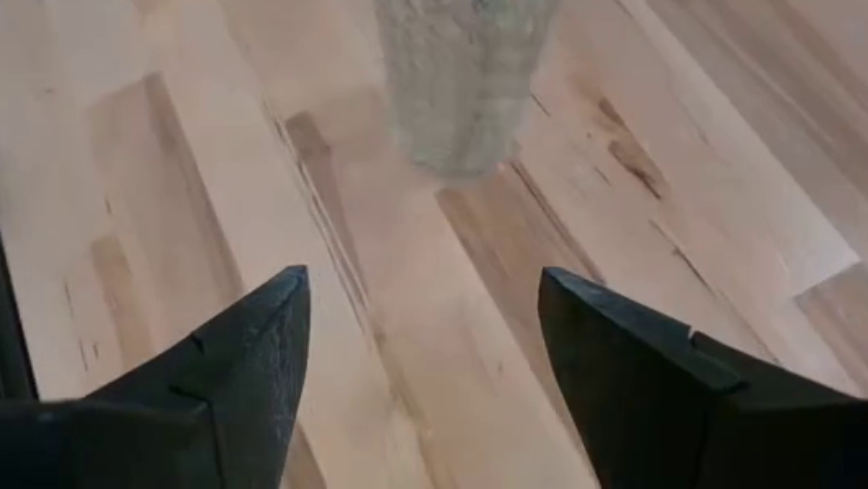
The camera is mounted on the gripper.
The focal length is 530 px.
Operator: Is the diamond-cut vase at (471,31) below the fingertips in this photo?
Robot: No.
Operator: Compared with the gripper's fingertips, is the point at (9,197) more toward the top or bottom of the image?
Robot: Top.
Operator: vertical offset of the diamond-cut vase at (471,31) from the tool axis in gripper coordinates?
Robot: Up by 0.048 m.
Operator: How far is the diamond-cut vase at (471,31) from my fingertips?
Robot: 0.065 m.
